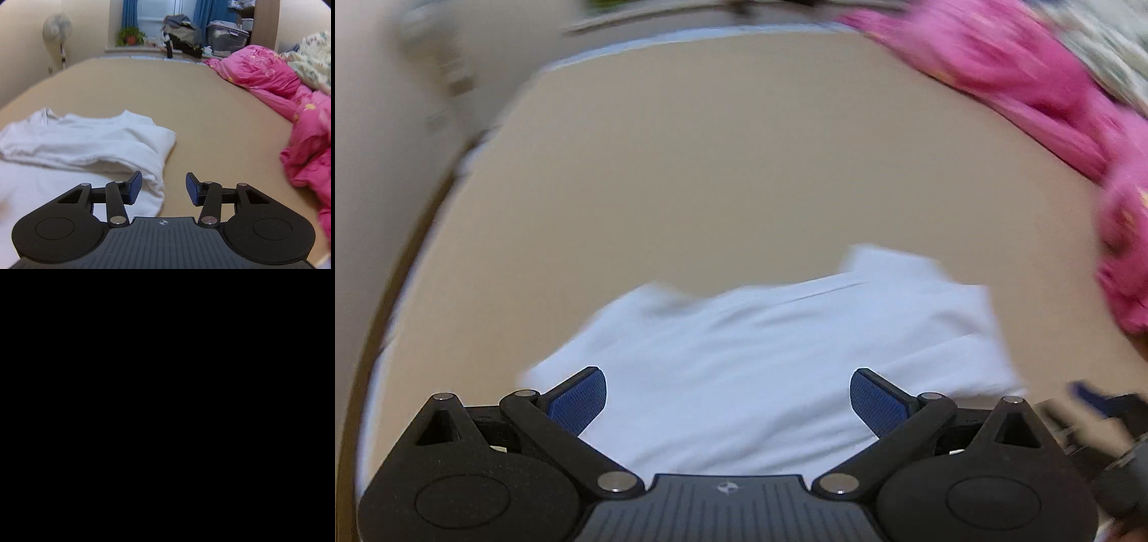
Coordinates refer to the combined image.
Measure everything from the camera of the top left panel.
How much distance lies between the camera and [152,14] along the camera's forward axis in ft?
7.263

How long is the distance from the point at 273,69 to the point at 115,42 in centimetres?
221.2

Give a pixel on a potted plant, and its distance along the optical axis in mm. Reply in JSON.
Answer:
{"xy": [130, 37], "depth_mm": 2019}

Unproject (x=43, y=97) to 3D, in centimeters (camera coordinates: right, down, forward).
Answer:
(-48.1, -16.1, 48.7)

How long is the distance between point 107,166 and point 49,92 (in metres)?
0.542

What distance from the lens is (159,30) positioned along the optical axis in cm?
233.4

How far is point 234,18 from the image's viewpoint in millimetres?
1986

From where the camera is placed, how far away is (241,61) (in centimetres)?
81.2

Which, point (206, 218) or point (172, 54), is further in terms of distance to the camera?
point (172, 54)

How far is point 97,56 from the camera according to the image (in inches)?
75.37

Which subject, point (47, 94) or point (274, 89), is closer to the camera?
point (47, 94)

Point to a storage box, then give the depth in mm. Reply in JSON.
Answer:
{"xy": [228, 39], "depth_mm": 1647}

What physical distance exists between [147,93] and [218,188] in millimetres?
495

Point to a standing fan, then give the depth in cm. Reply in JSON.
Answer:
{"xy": [58, 31], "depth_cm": 137.3}

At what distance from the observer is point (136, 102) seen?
46.3cm

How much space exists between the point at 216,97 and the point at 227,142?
12.31 inches

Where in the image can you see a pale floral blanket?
(312, 60)

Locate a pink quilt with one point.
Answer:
(289, 99)

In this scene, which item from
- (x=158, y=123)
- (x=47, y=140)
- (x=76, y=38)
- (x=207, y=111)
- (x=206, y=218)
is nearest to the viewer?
(x=206, y=218)

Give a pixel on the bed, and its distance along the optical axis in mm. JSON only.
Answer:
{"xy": [186, 93], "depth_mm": 571}

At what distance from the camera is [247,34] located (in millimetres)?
1555

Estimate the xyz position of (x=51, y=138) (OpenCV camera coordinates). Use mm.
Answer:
(-236, 4, 273)

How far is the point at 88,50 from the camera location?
1844 millimetres
